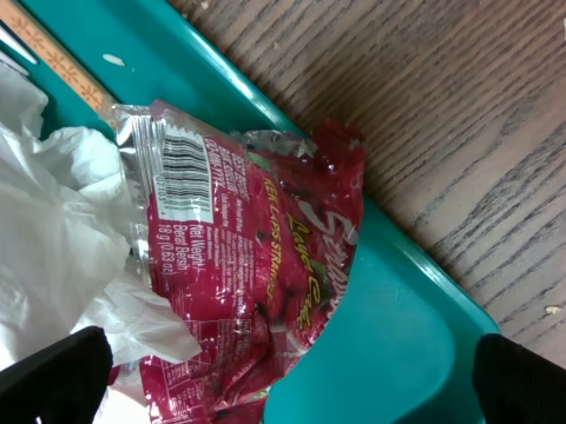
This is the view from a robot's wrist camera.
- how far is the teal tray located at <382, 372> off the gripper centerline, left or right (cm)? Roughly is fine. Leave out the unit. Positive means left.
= -4
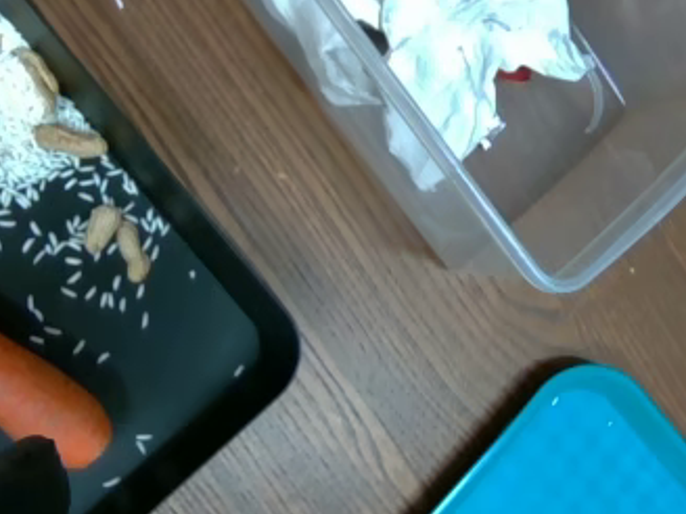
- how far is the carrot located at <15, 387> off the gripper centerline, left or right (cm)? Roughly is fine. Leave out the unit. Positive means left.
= 15
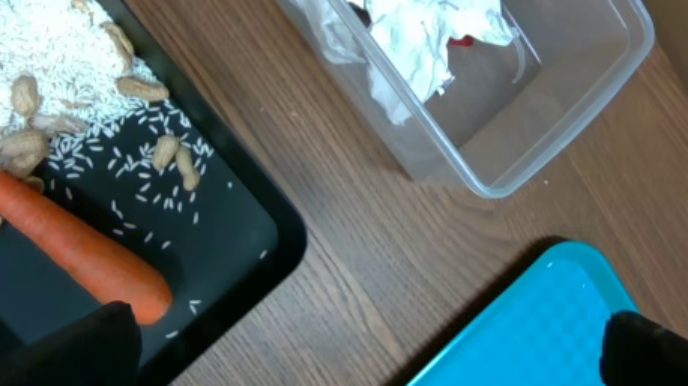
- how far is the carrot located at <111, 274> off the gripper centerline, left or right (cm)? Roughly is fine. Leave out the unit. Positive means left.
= 14
